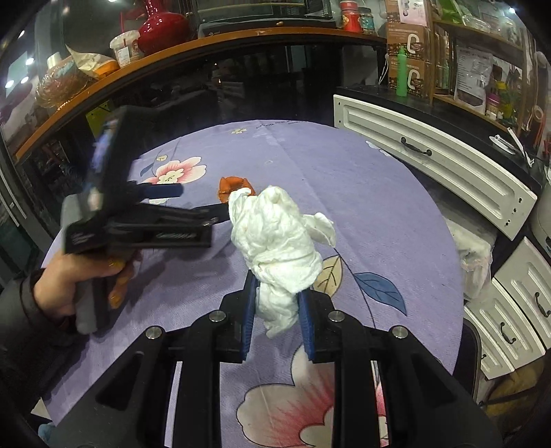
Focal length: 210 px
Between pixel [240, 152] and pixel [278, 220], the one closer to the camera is pixel [278, 220].
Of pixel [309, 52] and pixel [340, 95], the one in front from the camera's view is pixel [340, 95].
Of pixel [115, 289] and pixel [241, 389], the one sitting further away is pixel [115, 289].
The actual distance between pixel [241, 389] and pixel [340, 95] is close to 872 millimeters.
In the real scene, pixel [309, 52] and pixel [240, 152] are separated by 1214 millimeters, point to point.
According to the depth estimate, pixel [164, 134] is 1193 millimeters from the camera.
